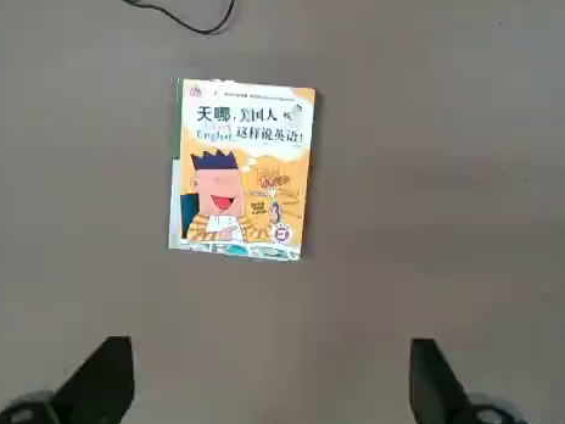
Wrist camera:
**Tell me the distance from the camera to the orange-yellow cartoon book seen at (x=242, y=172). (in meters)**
Close to 0.648 meters.

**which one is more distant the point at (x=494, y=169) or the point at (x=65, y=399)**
The point at (x=494, y=169), by depth.

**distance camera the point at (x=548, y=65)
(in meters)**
Approximately 0.618 meters.

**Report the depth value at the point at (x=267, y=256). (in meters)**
Its depth is about 0.676 meters.

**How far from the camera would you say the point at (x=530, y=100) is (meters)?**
Depth: 0.629 meters.

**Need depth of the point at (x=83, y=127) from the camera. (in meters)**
It's roughly 0.670 meters from the lens.

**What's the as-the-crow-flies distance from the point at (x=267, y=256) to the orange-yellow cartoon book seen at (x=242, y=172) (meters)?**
0.125 meters or so.

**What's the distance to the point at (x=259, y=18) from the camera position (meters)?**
That's 0.626 meters.

